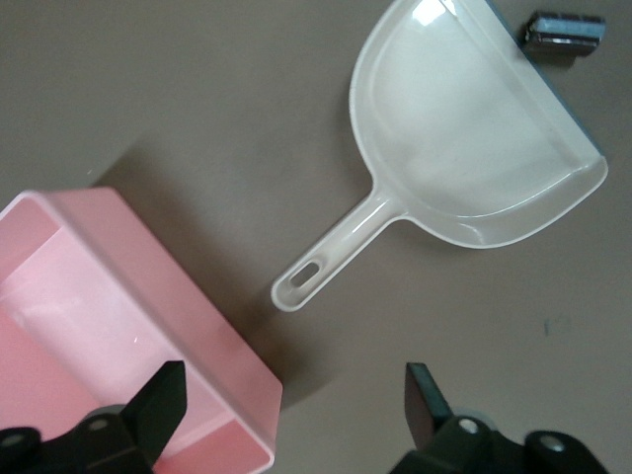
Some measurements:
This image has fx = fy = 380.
Question: Where in the image can you see the beige dustpan? Write "absent" for anything that's not in the picture.
Answer: (465, 127)

Question: The pink bin near (187, 296) sits on which side of the fingers, left or right? Write "absent" for anything that's not in the picture.
Answer: left

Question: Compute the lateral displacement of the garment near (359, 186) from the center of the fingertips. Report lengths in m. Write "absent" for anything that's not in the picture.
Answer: absent

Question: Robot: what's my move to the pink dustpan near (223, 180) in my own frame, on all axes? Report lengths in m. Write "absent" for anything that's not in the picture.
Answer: absent

